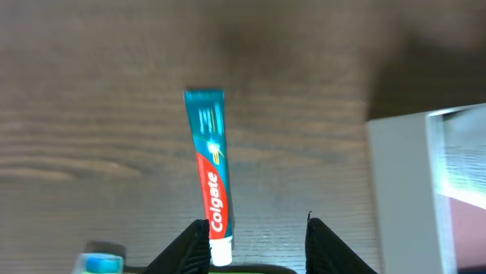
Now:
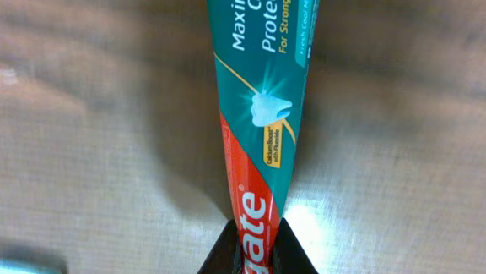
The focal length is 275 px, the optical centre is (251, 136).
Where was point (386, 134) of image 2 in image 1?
[250, 168]
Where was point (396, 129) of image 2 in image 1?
[253, 165]
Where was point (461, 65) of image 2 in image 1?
[267, 140]
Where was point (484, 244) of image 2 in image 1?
[307, 210]
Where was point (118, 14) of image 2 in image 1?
[153, 141]
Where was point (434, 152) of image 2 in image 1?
[270, 172]
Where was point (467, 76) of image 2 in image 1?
[271, 143]
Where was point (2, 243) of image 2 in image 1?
[96, 245]
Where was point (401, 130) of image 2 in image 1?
[255, 166]
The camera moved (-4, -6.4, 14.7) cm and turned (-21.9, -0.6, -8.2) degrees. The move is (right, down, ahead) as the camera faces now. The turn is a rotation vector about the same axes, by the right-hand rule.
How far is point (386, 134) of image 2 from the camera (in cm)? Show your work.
Same point in image 1: (250, 168)
Lens distortion: small
Without the rotation = (250, 168) rotated by (21.9, 0.6, 8.2) degrees = (256, 61)
Shift in x = 256 − 386 = -130 px
Pixels from centre = 256 − 251 = 5 px
Depth = (focal length × move right − pixels from centre × move ahead) / shift = (275 × (-4) − 5 × 14.7) / (-130) = (-1100 − 73.5) / (-130) = -1173.5 / (-130) = 9.0 cm
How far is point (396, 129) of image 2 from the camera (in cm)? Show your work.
Same point in image 1: (253, 165)
Lens distortion: small
Without the rotation = (253, 165) rotated by (21.9, 0.6, 8.2) degrees = (259, 58)
Shift in x = 259 − 396 = -137 px
Pixels from centre = 259 − 251 = 8 px
Depth = (focal length × move right − pixels from centre × move ahead) / shift = (275 × (-4) − 8 × 14.7) / (-137) = (-1100 − 117.6) / (-137) = -1217.6 / (-137) = 8.9 cm
